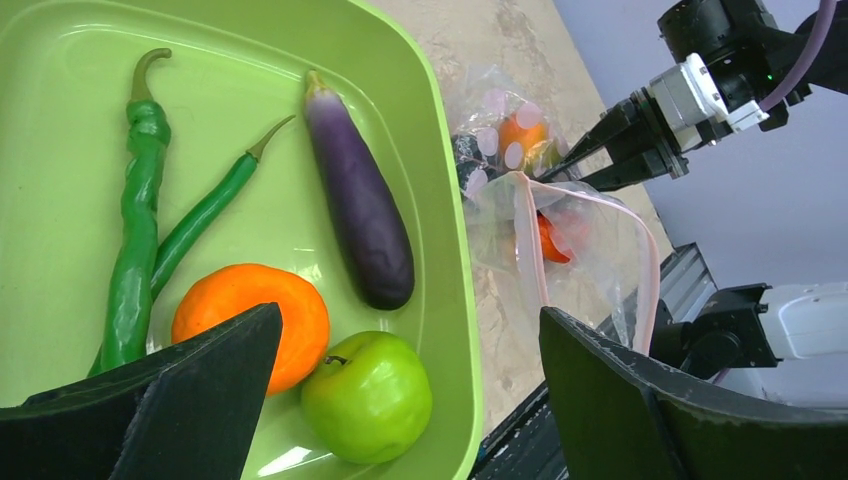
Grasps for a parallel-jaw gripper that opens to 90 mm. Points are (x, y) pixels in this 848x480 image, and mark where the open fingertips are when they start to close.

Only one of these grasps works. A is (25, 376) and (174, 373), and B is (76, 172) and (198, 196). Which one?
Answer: B

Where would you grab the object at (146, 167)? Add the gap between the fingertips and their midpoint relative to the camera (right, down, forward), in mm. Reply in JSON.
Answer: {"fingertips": [[94, 221], [176, 228]], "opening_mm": 41, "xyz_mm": [-175, -10, 256]}

